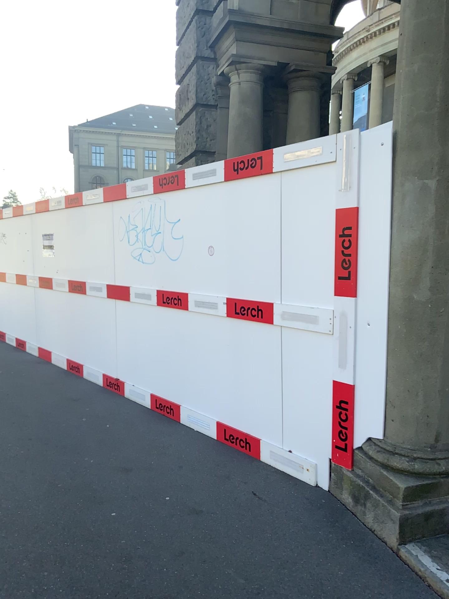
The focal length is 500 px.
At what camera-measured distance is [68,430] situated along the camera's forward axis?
4035 millimetres

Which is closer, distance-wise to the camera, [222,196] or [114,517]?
[114,517]

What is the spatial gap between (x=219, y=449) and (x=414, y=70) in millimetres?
2773

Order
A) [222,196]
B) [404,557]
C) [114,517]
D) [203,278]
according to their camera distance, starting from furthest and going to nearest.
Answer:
[203,278] > [222,196] > [114,517] > [404,557]

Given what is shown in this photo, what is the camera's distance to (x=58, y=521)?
272 cm

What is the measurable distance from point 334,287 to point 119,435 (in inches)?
84.9

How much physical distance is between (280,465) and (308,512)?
0.57 m

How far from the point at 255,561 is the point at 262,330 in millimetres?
1475

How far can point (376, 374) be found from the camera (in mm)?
2744

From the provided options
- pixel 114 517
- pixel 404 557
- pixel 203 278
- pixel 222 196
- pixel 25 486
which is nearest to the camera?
pixel 404 557

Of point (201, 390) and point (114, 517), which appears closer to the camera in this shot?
point (114, 517)

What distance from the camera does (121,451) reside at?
3648mm

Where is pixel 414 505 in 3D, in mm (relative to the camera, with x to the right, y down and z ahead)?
(938, 1047, 2451)

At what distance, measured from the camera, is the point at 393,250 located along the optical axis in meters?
2.61

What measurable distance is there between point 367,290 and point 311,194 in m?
0.72

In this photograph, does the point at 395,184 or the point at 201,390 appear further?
the point at 201,390

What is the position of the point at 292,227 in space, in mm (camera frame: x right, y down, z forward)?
(438, -420, 3166)

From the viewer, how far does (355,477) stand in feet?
9.09

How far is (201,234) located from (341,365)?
1589 millimetres

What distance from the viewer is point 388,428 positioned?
271 cm

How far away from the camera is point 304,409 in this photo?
124 inches

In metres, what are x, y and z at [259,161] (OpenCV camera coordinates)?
(0.24, -0.88, 3.33)

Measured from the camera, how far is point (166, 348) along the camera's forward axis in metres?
4.44
